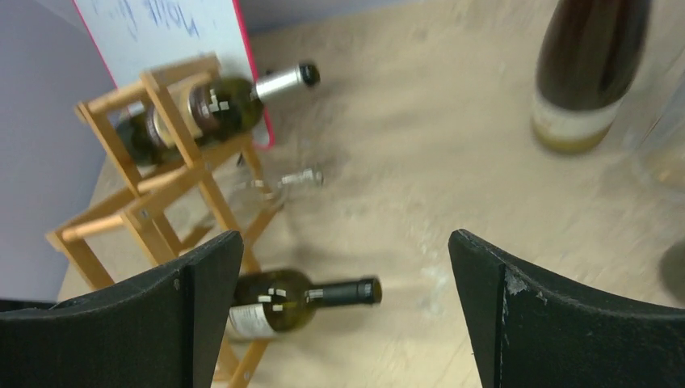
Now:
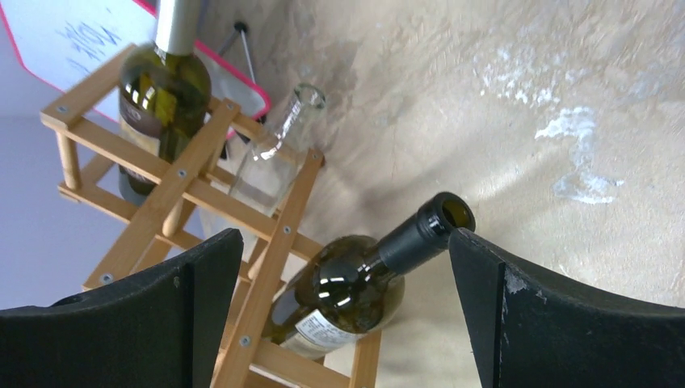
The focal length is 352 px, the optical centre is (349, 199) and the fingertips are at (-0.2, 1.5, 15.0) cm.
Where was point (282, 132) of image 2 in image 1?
[279, 181]
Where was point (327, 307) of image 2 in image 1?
[266, 308]
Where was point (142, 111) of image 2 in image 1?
[209, 111]
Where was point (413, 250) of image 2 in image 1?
[347, 298]
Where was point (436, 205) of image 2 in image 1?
[372, 280]
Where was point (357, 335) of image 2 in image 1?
[270, 333]
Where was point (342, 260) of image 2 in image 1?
[291, 284]
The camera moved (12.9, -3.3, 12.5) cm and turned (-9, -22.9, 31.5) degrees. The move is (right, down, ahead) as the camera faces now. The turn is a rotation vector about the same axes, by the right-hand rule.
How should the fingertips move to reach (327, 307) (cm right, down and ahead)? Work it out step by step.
Same point in image 1: (266, 308)
Lens distortion: small
With the camera's turn undone = (266, 308) rotated by (9, 22.9, -31.5) degrees = (456, 242)
Disparity in x = 456 - 327 = 129 px
Pixels from centre = 456 - 349 = 107 px
Depth = (focal length * move right - pixels from centre * move ahead) / disparity = (352 * 12.9 - 107 * 12.5) / 129 = (4540.8 - 1337.5) / 129 = 3203.3 / 129 = 24.8 cm
Right of the camera = (x - centre x) * depth / focal length = (327 - 349) * 24.8 / 352 = -1.6 cm
Down from the camera = (y - centre y) * depth / focal length = (307 - 199) * 24.8 / 352 = 7.6 cm
Offset = (right, down, depth) - fingertips = (-1.6, 7.6, 24.8) - (-0.2, 1.5, 15.0) = (-1.4, 6.1, 9.8) cm
Would the fingertips close on that exact spot? no
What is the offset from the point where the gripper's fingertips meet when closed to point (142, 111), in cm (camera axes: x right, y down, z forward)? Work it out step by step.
Same point in image 1: (209, 111)
Lens distortion: small
With the camera's turn undone = (209, 111) rotated by (9, 22.9, -31.5) degrees = (310, 109)
Disparity in x = 310 - 142 = 168 px
Pixels from centre = 310 - 349 = -39 px
Depth = (focal length * move right - pixels from centre * move ahead) / disparity = (352 * 12.9 - (-39) * 12.5) / 168 = (4540.8 - (-487.5)) / 168 = 5028.3 / 168 = 29.9 cm
Right of the camera: about -17.8 cm
Down from the camera: about -7.6 cm
Offset = (right, down, depth) - fingertips = (-17.8, -7.6, 29.9) - (-0.2, 1.5, 15.0) = (-17.6, -9.1, 14.9) cm
Would the fingertips close on that exact spot? no
